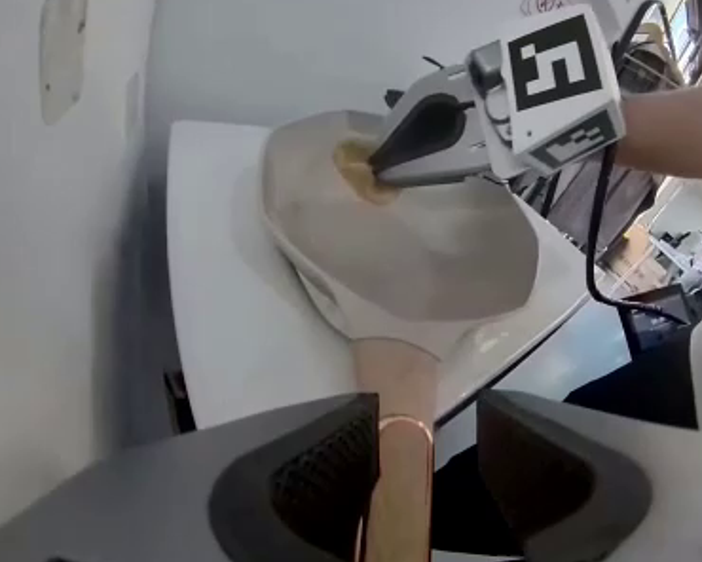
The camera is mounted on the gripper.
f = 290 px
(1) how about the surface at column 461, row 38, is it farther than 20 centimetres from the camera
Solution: yes
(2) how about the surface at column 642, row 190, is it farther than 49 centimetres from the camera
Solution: yes
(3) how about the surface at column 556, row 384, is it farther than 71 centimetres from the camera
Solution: yes
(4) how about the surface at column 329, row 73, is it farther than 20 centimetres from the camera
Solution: yes
